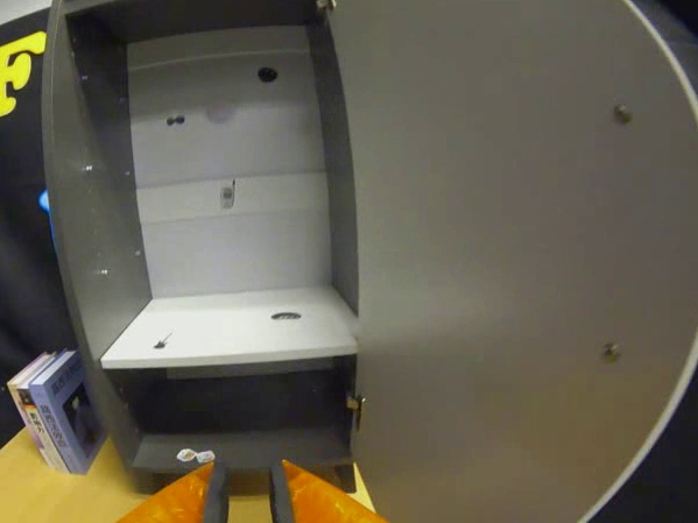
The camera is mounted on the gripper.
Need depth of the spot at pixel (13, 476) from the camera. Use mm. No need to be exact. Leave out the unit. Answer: 379
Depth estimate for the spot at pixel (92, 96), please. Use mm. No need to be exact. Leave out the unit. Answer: 400
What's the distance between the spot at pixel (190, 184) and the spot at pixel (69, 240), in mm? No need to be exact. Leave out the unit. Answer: 311
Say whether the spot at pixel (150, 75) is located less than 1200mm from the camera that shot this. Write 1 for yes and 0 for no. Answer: 1
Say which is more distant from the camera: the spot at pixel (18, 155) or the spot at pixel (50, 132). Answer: spot at pixel (18, 155)
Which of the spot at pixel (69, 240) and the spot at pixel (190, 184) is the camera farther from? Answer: spot at pixel (190, 184)
